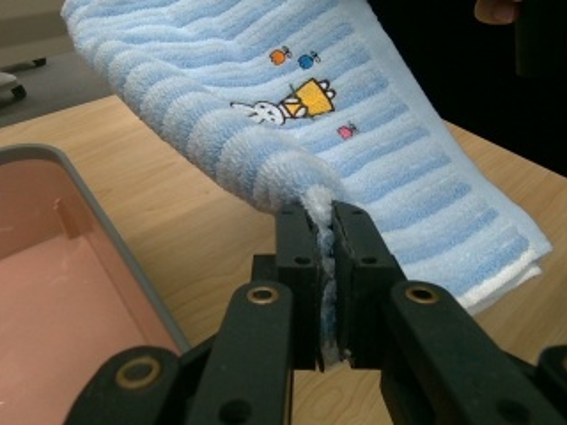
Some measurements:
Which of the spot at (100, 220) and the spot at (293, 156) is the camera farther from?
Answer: spot at (100, 220)
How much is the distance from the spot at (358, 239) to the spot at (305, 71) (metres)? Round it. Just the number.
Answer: 0.15
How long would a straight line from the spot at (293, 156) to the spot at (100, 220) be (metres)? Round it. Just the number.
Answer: 0.15
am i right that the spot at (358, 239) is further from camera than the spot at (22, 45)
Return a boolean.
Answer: false
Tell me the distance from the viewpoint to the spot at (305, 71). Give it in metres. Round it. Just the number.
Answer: 0.22
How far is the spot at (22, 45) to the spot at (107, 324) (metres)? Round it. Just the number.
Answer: 1.32
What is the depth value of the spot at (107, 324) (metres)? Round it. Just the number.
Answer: 0.27
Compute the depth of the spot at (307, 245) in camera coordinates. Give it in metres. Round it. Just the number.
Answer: 0.09
